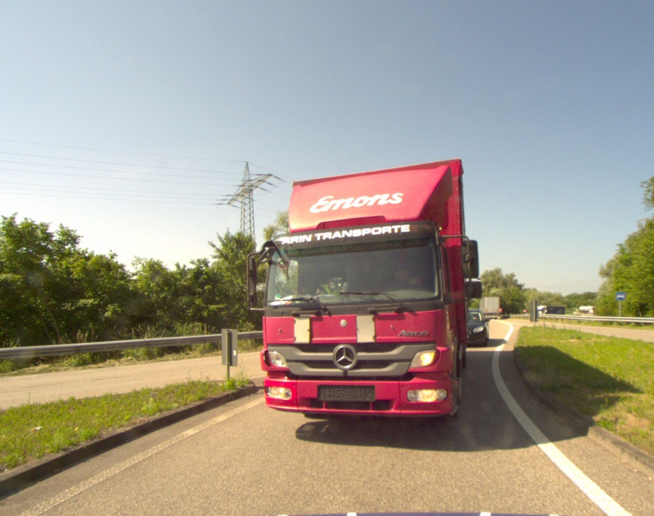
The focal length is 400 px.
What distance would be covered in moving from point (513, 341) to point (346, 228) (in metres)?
15.5

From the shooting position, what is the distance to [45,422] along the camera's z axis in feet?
19.6

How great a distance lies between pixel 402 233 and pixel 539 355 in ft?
28.9

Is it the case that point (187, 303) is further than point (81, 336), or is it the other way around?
point (187, 303)

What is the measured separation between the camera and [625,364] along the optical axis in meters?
8.76

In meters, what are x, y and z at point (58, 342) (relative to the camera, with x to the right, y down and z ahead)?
(-12.19, 3.94, 18.63)

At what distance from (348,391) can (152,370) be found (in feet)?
33.3

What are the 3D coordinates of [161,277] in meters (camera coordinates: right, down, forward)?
(-8.30, 1.08, 20.83)

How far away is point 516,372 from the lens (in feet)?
29.8

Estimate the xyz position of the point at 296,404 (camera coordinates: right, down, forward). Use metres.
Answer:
(-0.32, 1.62, 4.24)

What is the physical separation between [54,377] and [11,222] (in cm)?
820

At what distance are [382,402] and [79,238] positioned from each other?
742 inches

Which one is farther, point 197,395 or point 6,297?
point 6,297

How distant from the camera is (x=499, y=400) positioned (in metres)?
6.45

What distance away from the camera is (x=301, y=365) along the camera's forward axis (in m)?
4.29

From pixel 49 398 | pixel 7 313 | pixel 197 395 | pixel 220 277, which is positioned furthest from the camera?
pixel 220 277

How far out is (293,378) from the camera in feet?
14.1

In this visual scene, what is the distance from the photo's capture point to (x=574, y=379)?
738cm

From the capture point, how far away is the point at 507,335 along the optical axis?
20.2 meters

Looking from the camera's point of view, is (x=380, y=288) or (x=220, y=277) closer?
(x=380, y=288)

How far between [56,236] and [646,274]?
3906cm

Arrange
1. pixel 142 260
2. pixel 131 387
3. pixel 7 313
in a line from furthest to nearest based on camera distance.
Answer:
1. pixel 142 260
2. pixel 7 313
3. pixel 131 387

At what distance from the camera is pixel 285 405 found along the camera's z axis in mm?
4536
